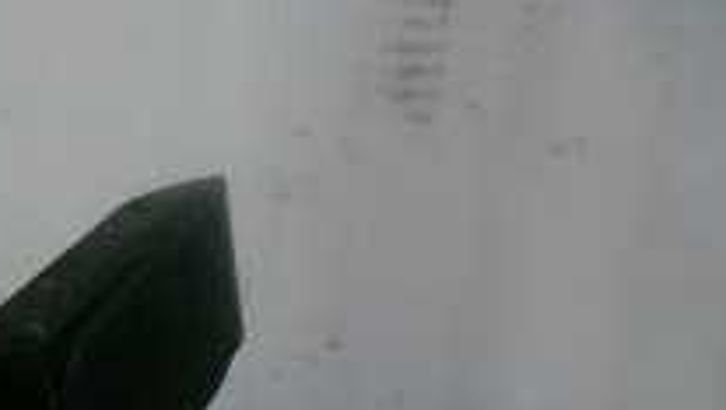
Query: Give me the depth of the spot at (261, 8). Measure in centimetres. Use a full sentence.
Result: The estimated depth of the spot at (261, 8) from the camera is 38 cm.
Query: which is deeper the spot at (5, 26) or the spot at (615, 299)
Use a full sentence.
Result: Out of the spot at (5, 26) and the spot at (615, 299), the one further from the camera is the spot at (5, 26).
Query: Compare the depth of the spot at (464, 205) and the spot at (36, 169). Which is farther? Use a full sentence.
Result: Seen from the camera, of the spot at (464, 205) and the spot at (36, 169) the further one is the spot at (36, 169).
